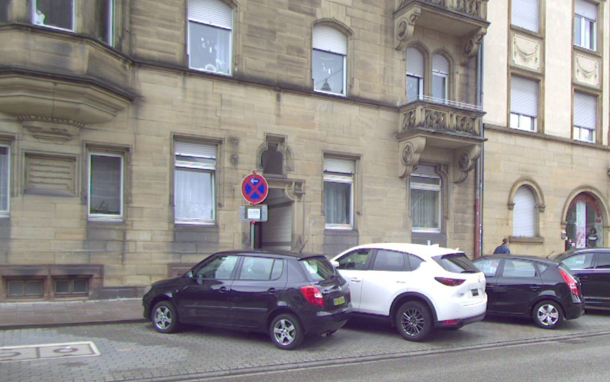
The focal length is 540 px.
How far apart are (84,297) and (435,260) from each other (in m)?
7.97

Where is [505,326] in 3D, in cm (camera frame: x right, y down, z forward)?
(410, 264, 1061)

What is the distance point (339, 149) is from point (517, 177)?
7.40 m

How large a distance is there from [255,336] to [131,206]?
5667mm

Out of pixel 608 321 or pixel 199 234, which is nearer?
pixel 608 321

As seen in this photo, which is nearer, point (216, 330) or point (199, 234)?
point (216, 330)

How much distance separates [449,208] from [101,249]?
1061 centimetres

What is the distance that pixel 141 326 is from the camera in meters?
9.80

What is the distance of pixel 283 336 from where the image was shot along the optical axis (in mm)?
9130

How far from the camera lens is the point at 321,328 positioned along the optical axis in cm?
870

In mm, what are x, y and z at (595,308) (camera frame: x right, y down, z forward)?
(7570, 2919, 13393)

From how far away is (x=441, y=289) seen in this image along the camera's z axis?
9.19 m

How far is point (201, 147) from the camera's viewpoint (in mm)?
14425

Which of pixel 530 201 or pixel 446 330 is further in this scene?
pixel 530 201

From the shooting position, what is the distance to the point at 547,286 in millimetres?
11022

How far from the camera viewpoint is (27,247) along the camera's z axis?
40.5 feet

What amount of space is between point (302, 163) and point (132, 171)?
451cm

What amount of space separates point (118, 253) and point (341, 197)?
6753mm

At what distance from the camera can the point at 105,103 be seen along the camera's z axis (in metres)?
13.1

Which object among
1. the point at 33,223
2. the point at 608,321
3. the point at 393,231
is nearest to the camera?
the point at 608,321

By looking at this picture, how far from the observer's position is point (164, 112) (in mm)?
13889

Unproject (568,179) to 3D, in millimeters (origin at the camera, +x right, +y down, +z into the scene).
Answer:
(10265, -443, 20529)

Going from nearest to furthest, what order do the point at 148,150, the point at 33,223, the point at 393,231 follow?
the point at 33,223, the point at 148,150, the point at 393,231
